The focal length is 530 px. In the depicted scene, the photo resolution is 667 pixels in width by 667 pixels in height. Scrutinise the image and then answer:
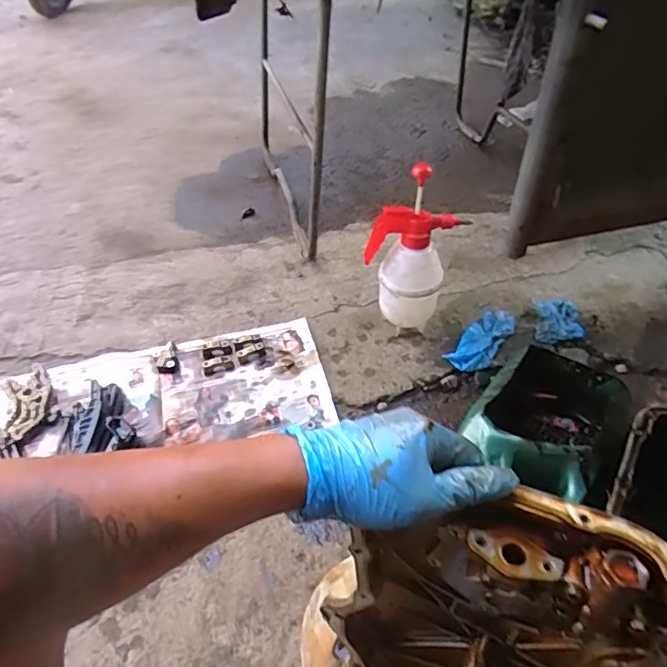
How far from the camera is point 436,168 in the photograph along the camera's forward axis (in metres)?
1.482

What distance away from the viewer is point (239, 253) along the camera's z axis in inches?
47.35

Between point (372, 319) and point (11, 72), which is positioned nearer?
point (372, 319)

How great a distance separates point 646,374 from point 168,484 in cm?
94.4

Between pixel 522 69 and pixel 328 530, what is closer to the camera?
pixel 328 530

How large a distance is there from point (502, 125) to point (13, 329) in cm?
140.0

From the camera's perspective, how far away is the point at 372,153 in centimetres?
155.9

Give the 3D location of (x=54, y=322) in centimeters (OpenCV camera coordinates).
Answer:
(-55.3, -2.1, 105.7)

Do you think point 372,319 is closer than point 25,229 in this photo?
Yes

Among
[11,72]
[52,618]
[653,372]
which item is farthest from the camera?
[11,72]

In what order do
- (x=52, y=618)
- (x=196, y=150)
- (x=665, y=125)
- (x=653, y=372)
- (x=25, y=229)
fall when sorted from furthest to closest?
(x=196, y=150)
(x=25, y=229)
(x=653, y=372)
(x=665, y=125)
(x=52, y=618)

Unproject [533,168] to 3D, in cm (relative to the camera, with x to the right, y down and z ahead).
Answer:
(30.4, -25.1, 80.9)

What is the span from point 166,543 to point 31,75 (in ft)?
7.209

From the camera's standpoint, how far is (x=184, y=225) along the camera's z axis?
1.311 metres

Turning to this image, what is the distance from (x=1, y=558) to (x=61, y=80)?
213.5cm

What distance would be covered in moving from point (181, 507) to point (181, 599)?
0.505 m

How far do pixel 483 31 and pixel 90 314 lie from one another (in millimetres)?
2086

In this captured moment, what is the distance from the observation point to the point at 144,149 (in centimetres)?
156.9

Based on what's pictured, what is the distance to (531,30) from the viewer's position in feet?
4.332

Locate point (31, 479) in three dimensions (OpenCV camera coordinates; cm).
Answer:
(-14.2, 6.9, 25.1)

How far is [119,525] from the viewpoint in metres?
0.257

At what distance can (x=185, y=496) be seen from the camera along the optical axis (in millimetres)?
279

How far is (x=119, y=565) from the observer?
0.258m
